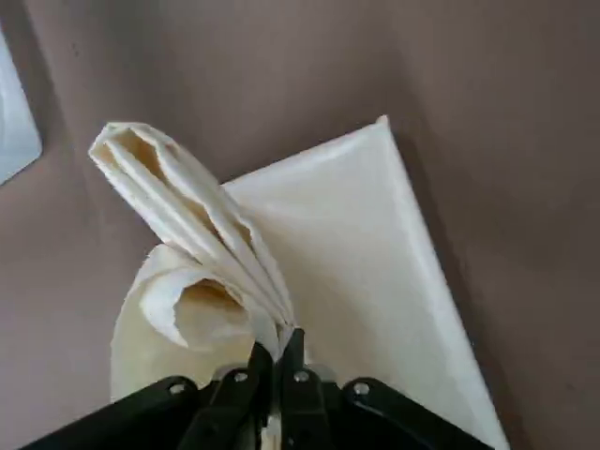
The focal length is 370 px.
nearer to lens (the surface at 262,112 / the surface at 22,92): surface at 262,112
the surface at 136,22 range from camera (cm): 29
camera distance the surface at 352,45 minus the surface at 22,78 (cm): -14
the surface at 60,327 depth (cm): 40
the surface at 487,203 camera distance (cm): 20
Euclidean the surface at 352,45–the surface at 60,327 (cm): 42
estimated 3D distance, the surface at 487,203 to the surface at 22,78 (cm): 44
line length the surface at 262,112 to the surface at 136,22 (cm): 14
